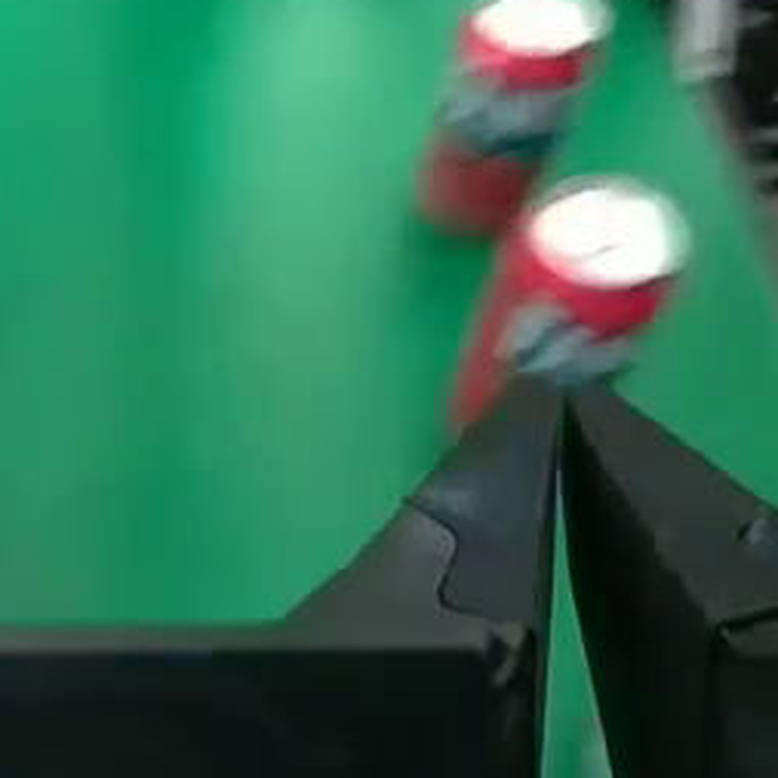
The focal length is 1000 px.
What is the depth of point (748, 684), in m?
0.054
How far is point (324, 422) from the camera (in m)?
0.425
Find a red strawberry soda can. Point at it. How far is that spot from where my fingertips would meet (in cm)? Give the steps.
Where the fingertips would meet: at (559, 420), depth ≈ 11.0 cm
Red strawberry soda can: at (598, 247), depth ≈ 36.6 cm
Ahead = object depth − fingertip depth = 36.6 − 11.0 = 25.6 cm
Right of the fingertips ≈ 3.8 cm
Down from the fingertips ≈ -1.8 cm
Straight-line distance = √(ahead² + right² + down²) = √(25.6² + 3.8² + (-1.8)²) = 25.9 cm
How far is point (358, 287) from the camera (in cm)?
48.3
